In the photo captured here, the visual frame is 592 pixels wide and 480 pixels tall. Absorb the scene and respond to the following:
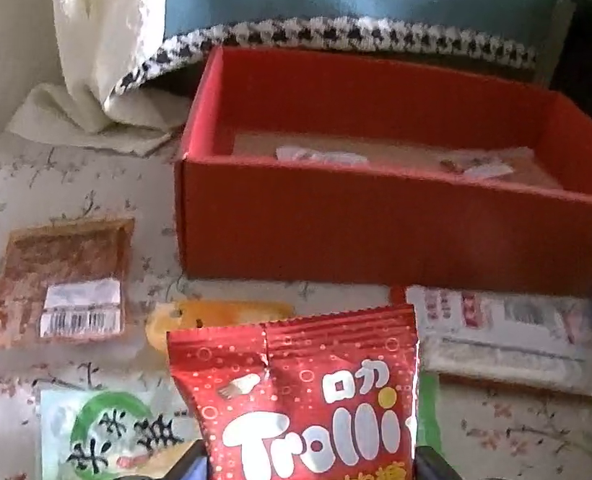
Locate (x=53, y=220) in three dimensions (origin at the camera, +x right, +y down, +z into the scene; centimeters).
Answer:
(-14.5, -1.5, 29.9)

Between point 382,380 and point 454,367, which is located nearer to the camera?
point 382,380

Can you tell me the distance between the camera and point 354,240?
262mm

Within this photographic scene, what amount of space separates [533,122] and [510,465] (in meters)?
0.309

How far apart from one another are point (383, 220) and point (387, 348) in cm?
10.9

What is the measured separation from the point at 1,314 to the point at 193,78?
25.3 cm

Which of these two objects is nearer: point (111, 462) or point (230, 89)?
point (111, 462)

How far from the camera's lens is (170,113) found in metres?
0.400

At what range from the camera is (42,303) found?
22.5 cm

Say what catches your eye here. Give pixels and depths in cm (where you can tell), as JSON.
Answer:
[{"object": "red-and-white packet", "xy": [512, 342], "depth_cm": 24.8}, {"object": "green packet", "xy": [115, 443], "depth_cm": 18.8}, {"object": "brown packet", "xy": [57, 285], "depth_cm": 23.7}, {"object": "red Trolli gummy bag", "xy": [310, 443], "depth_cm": 13.8}, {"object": "red open box", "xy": [411, 176], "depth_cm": 24.1}, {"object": "orange packet", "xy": [223, 313]}]

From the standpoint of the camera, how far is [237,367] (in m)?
0.152

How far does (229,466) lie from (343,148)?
12.04 inches

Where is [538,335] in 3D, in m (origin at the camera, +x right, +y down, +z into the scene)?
(0.126, 0.046, 0.254)

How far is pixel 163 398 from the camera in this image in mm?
212

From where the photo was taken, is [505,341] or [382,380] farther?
[505,341]

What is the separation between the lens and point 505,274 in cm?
27.9

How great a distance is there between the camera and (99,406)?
7.62 inches

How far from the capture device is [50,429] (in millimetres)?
188
